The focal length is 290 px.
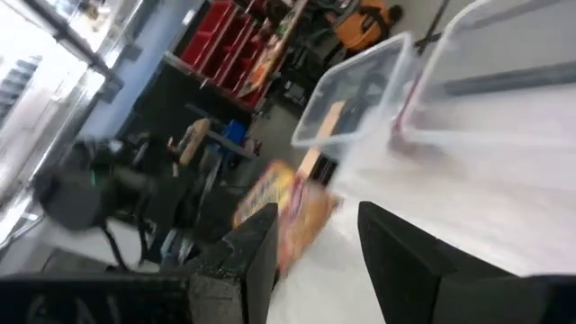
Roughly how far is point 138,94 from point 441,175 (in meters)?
4.66

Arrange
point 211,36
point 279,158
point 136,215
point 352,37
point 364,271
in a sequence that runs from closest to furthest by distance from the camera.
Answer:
point 136,215
point 364,271
point 352,37
point 279,158
point 211,36

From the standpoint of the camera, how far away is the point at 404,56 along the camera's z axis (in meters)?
0.41

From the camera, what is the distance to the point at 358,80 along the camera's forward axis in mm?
585

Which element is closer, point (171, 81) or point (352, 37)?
point (352, 37)

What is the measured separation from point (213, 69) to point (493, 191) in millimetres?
4226

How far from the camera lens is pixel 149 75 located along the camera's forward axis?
4273mm

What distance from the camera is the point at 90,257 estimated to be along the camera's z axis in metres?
4.39

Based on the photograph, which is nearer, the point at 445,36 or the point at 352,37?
the point at 445,36

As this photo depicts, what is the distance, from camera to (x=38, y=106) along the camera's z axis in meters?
3.57

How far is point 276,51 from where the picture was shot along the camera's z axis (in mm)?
2882

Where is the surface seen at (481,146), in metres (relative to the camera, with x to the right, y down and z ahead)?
(0.170, -0.016, 0.254)

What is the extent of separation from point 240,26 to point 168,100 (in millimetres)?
1473

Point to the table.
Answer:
[396, 207]

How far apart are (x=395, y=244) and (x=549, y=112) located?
16.86 inches

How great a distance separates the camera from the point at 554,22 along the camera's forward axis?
0.31 m

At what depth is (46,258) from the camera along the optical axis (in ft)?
13.87

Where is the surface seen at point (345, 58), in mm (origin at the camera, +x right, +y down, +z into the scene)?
(579, -1083, 2999)
